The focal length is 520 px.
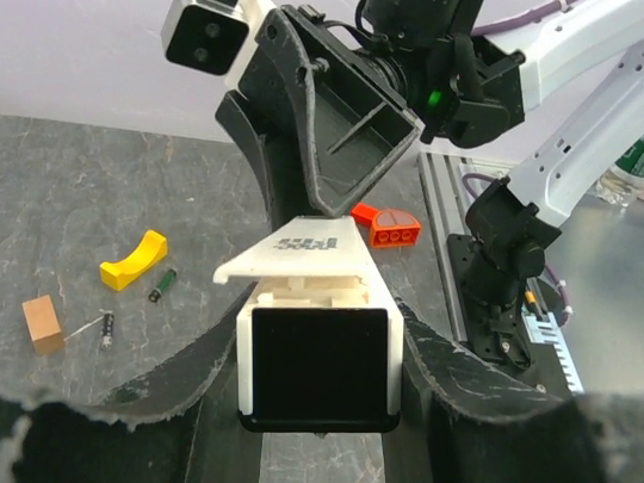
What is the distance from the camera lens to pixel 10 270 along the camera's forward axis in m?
0.56

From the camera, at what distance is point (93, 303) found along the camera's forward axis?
21.27 inches

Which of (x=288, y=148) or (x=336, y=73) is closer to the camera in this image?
(x=336, y=73)

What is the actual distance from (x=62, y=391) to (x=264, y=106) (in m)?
0.34

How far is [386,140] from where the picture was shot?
0.868 ft

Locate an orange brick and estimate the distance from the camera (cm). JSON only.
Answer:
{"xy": [385, 224], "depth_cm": 65.3}

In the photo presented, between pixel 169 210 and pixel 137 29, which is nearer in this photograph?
pixel 169 210

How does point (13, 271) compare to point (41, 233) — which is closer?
point (13, 271)

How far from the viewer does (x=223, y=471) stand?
85 mm

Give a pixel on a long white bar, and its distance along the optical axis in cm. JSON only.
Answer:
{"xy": [316, 286], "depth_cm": 10.7}

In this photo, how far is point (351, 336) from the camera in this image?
0.09 meters

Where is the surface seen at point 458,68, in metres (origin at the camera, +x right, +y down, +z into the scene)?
(0.092, -0.116, 0.341)

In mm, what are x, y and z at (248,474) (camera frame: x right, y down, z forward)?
(-16, 50, 112)

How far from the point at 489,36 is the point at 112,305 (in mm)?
439

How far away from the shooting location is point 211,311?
55.3cm

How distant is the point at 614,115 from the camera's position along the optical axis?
0.46 meters

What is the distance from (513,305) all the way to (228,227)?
358 mm

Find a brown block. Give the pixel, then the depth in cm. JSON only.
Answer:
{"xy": [42, 324], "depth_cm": 48.4}

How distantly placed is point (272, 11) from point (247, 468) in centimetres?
22.6

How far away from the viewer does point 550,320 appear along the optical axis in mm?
611
